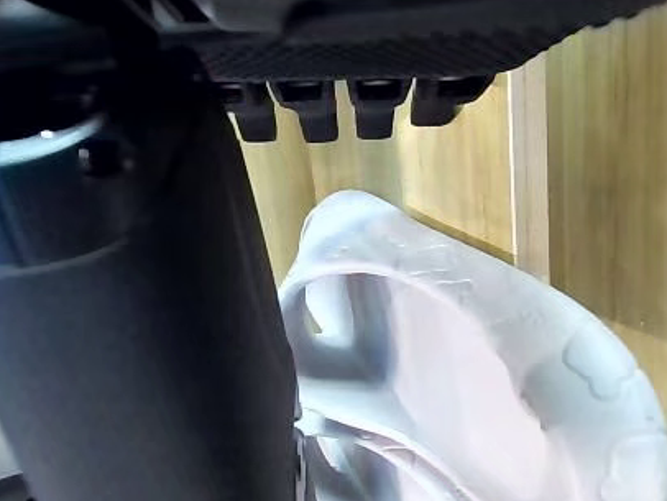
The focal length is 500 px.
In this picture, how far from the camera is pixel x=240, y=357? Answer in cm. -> It's roughly 6.1cm from the lens.
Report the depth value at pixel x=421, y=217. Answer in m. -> Pixel x=421, y=217 sits about 0.199m away.
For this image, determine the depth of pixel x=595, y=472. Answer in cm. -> Depth: 14.3cm.
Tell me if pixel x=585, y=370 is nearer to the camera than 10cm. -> no
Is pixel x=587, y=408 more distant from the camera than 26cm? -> no
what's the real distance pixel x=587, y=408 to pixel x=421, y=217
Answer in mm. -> My estimate is 87mm.
